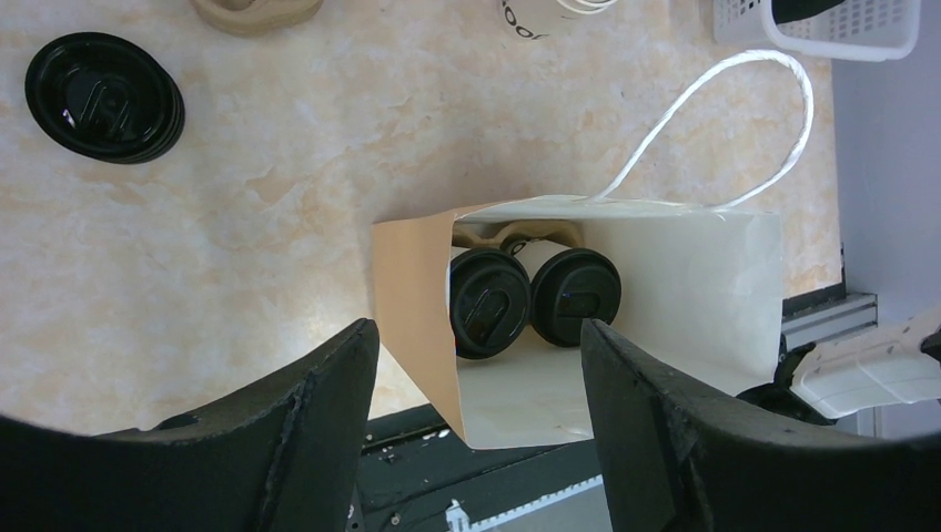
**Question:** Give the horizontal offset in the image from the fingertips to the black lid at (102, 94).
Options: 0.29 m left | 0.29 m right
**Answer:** 0.29 m left

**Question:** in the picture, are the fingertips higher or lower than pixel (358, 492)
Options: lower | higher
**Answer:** higher

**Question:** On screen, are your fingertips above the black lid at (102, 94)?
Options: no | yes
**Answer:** no

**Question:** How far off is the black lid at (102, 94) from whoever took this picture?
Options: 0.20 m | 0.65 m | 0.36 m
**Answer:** 0.36 m

